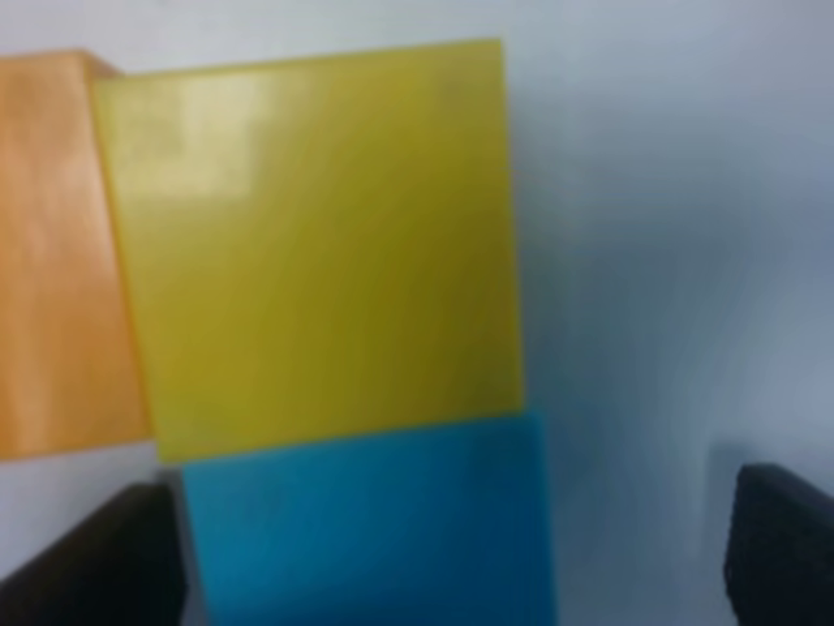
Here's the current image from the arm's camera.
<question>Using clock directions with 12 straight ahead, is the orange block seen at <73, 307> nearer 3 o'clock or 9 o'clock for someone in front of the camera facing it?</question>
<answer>3 o'clock.</answer>
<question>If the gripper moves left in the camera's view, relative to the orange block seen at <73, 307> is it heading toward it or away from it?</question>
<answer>Toward it.</answer>
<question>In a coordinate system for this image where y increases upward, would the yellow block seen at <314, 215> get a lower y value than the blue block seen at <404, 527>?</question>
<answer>No.</answer>
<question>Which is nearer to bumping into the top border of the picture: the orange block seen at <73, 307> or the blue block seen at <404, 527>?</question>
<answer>The orange block.</answer>
